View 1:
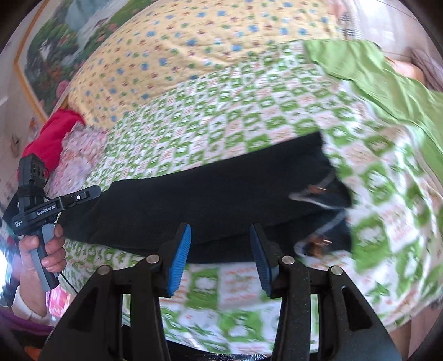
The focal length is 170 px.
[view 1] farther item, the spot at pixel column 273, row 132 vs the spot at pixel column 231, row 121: the spot at pixel column 231, row 121
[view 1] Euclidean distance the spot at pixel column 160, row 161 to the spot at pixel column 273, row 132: 24.9 cm
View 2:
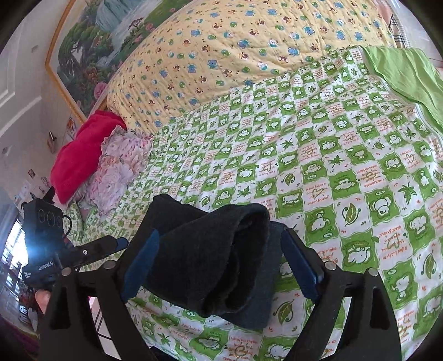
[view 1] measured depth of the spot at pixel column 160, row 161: 36.7 cm
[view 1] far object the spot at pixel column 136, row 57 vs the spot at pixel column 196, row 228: the spot at pixel column 136, row 57
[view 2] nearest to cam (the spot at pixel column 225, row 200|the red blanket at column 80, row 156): the spot at pixel column 225, row 200
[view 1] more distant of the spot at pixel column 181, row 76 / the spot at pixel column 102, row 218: the spot at pixel column 181, row 76
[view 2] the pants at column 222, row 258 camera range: 13.0 cm
